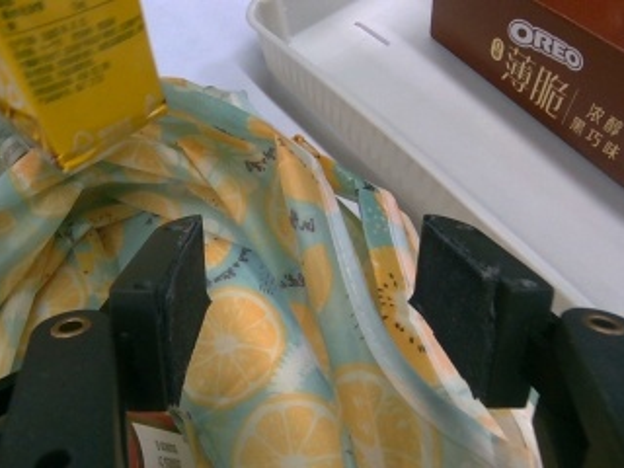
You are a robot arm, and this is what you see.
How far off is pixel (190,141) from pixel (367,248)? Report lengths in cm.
9.5
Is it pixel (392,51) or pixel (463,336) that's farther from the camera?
pixel (392,51)
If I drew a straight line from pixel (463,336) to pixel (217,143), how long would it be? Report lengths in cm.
14.5
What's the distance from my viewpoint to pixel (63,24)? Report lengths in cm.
10.7
